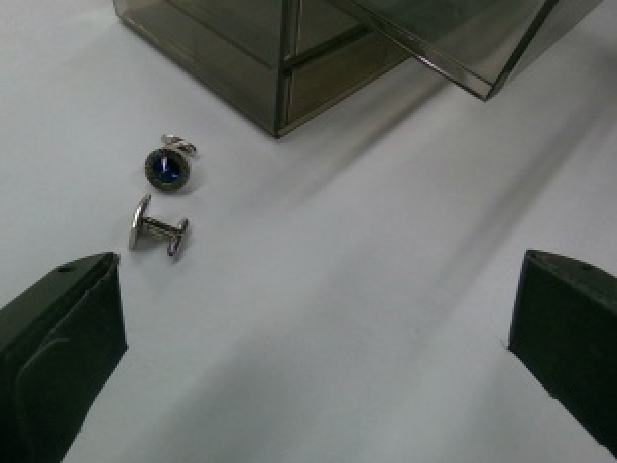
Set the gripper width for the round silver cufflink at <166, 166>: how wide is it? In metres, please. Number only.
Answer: 0.017
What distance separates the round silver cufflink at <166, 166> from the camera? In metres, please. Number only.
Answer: 0.175
